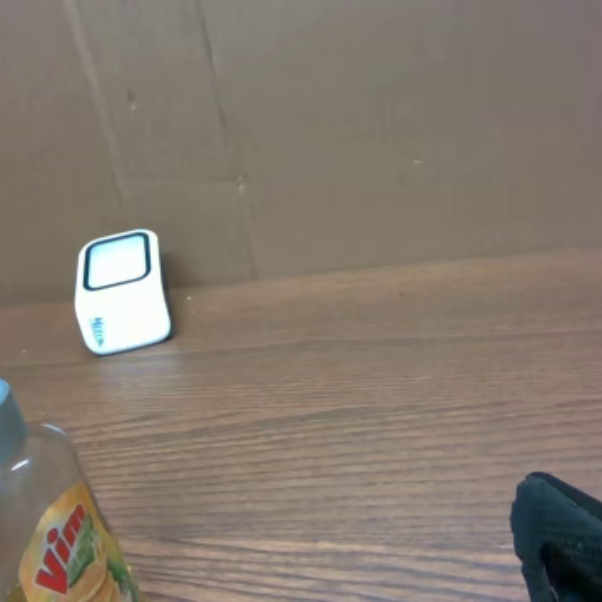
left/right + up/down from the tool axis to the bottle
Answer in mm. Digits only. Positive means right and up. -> -81, -104
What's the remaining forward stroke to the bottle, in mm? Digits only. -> 76
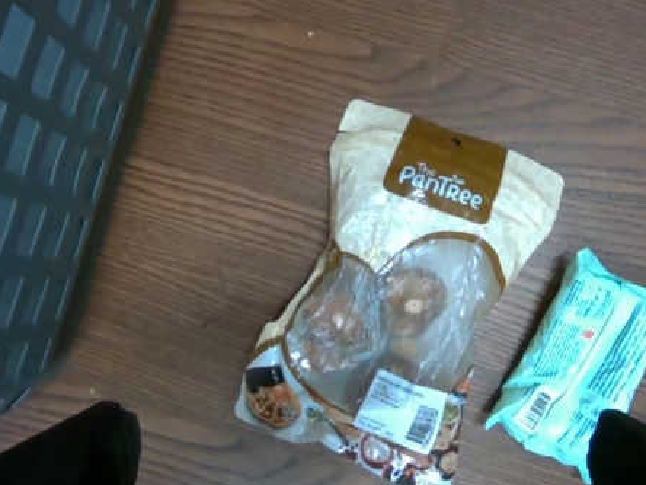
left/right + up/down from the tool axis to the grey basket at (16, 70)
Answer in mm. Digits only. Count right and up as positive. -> -138, +59
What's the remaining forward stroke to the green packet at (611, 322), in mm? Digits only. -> 172
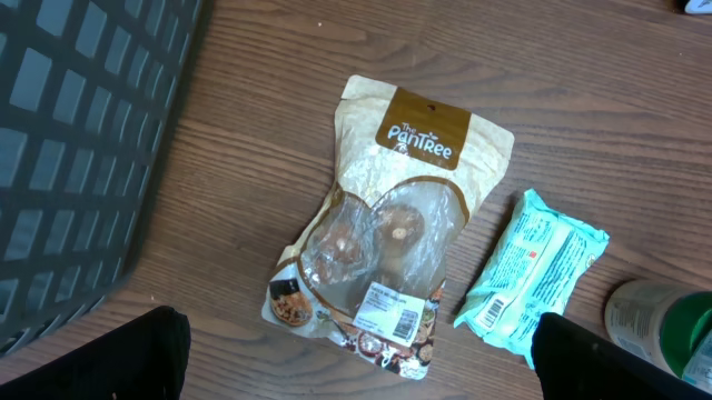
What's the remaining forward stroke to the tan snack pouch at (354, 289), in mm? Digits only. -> 153
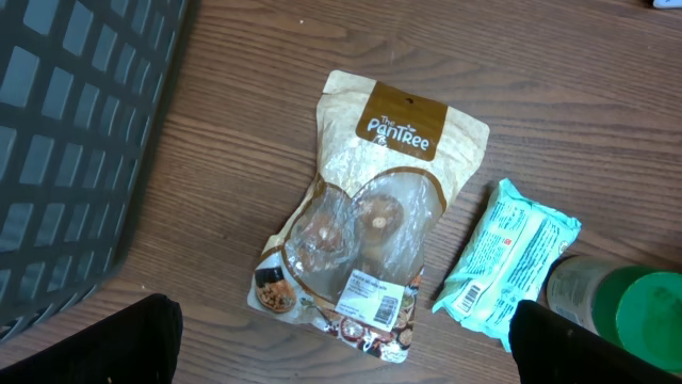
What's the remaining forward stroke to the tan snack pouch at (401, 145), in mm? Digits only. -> 204
